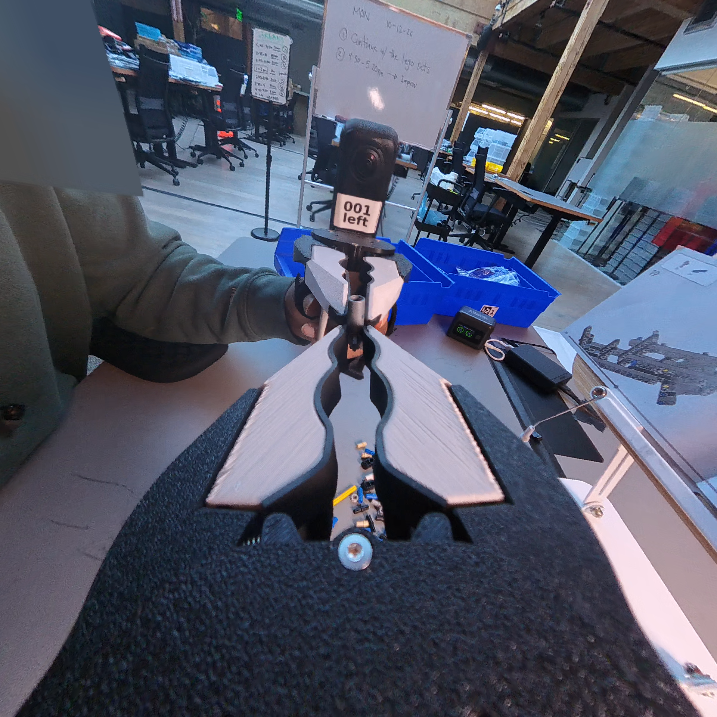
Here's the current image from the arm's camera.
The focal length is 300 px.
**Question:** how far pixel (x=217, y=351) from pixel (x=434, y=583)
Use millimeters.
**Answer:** The distance is about 424 millimeters.

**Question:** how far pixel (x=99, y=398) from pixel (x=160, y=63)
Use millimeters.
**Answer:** The distance is about 3693 millimeters.

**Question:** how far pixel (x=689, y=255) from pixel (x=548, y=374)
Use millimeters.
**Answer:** The distance is about 287 millimeters.

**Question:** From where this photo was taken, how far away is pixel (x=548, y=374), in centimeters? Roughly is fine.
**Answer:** About 54 centimeters.

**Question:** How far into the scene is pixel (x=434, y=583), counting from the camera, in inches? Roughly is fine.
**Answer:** Maybe 2 inches.

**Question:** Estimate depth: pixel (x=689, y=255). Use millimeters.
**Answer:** The depth is 280 millimeters.

